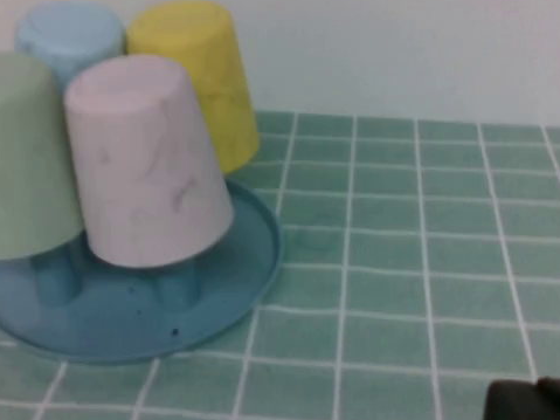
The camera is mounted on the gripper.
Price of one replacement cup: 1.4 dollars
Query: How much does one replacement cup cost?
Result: One replacement cup costs 1.4 dollars.
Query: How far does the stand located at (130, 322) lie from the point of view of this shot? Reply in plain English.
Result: The depth is 37.8 cm.
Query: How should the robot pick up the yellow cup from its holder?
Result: Grip its sides and lift straight up
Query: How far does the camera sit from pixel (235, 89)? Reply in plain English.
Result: I'd say 38.1 cm.
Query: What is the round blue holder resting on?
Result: A green tiled surface
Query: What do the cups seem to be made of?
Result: Plastic, by the look of them
